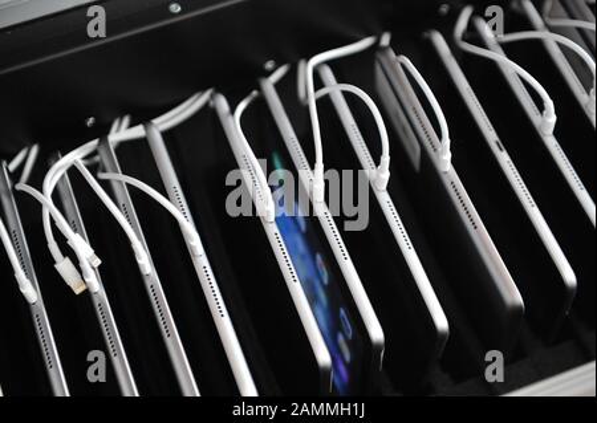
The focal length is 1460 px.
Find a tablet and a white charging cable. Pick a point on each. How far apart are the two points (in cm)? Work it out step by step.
Tablet: pixel (390, 264), depth ≈ 77.0 cm
White charging cable: pixel (90, 150), depth ≈ 79.5 cm
Difference across the image ≈ 17.3 cm
Depth difference = 79.5 - 77.0 = 2.5 cm
Distance = √(difference across the image² + depth difference²) = √(17.3² + 2.5²) = 17.5 cm
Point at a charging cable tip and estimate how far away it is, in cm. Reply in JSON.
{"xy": [70, 276], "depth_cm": 74.7}
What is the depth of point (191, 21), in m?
0.750
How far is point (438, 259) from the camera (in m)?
0.821
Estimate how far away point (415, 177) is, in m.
0.816
